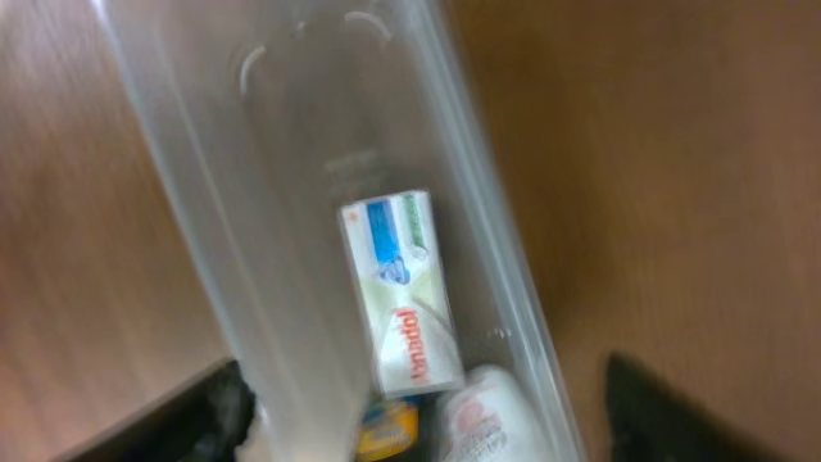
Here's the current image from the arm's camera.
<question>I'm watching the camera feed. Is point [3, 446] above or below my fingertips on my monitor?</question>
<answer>below</answer>
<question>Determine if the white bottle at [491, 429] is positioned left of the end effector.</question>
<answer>no</answer>
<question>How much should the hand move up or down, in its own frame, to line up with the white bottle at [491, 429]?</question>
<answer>down 11.3cm</answer>
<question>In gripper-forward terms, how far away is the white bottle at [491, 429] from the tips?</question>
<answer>around 8.2cm</answer>
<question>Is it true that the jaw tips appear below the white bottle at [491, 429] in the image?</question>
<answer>no</answer>
